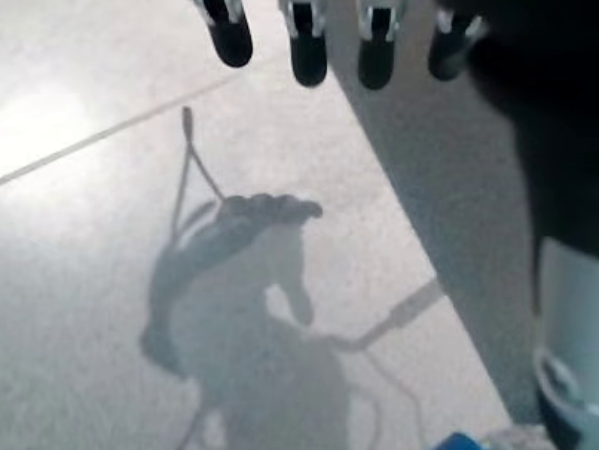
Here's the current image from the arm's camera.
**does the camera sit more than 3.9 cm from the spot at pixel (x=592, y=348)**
yes

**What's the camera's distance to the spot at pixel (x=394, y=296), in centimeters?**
Close to 50.3 cm.

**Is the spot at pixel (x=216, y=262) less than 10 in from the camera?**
no

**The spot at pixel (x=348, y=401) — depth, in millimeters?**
That's 471 mm.

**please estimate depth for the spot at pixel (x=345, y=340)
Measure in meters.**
Estimated at 0.480 m.

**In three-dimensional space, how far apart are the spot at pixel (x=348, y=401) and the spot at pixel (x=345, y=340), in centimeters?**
Roughly 6.2 cm.

